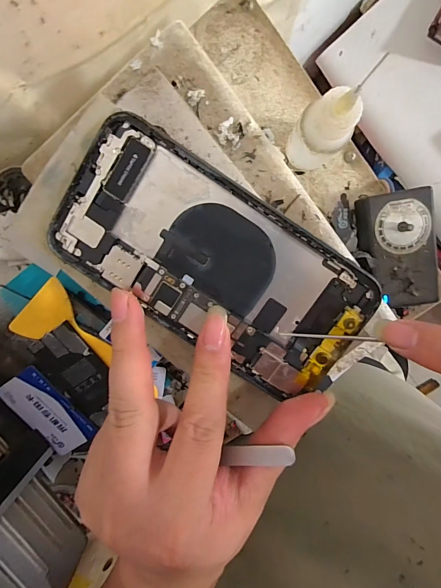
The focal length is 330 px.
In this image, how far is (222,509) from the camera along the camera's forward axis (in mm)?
152

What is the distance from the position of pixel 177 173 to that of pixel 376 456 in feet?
0.856

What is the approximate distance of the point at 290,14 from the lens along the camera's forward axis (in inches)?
19.55

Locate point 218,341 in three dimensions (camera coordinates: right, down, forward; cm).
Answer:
(-0.1, 2.2, 15.2)

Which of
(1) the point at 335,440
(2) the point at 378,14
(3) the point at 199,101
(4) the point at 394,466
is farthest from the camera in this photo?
(2) the point at 378,14

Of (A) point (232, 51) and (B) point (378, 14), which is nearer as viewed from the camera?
(A) point (232, 51)

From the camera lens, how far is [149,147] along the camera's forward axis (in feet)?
0.487

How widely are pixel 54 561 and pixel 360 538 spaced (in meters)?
0.230

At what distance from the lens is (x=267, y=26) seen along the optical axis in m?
0.254

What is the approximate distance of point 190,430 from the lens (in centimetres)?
14.3

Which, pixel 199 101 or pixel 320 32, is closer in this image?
pixel 199 101

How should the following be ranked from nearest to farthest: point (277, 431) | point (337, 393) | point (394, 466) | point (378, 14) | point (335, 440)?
1. point (277, 431)
2. point (394, 466)
3. point (335, 440)
4. point (337, 393)
5. point (378, 14)

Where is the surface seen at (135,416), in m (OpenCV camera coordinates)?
(-0.037, 0.054, 0.143)

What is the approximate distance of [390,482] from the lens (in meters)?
0.247

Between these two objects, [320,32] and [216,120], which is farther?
[320,32]

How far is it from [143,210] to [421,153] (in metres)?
0.782

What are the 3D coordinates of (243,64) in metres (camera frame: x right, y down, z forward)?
(0.018, -0.183, 0.261)

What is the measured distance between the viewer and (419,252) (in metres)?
0.250

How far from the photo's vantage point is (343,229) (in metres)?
0.276

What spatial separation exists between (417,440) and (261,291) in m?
0.204

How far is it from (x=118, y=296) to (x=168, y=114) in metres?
0.087

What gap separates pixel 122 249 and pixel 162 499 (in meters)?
0.110

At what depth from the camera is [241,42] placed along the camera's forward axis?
258 mm
